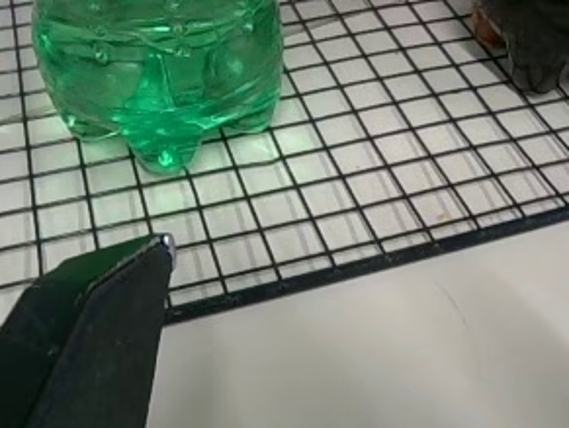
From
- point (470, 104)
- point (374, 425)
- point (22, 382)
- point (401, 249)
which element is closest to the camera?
point (22, 382)

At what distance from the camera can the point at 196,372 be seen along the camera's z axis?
0.537ft

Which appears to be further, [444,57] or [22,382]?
[444,57]

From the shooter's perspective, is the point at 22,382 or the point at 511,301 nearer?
the point at 22,382

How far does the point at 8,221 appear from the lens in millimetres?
196

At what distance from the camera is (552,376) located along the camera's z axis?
159 millimetres

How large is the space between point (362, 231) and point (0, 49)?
0.13 metres

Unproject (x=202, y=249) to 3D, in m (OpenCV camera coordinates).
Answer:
(-0.019, 0.008, 0.187)

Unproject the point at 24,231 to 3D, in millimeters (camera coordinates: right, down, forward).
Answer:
(-62, 4, 194)

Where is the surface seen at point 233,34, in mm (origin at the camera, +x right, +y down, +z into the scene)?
(-12, -43, 187)

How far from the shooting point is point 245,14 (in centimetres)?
18.7

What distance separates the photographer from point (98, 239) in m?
0.19

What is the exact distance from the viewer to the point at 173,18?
0.577 feet

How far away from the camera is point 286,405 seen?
6.19 inches

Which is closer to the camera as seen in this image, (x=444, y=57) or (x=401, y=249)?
(x=401, y=249)

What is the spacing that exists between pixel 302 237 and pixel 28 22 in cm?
13.1

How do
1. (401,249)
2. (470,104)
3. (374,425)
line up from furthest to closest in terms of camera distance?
1. (470,104)
2. (401,249)
3. (374,425)

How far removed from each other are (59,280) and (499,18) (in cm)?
16.5

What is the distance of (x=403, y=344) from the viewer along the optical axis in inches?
6.55

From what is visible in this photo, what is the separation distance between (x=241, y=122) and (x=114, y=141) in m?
0.04

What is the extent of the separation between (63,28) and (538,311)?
12.5 cm

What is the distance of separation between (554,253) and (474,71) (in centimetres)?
7.4

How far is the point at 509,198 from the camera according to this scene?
195 millimetres
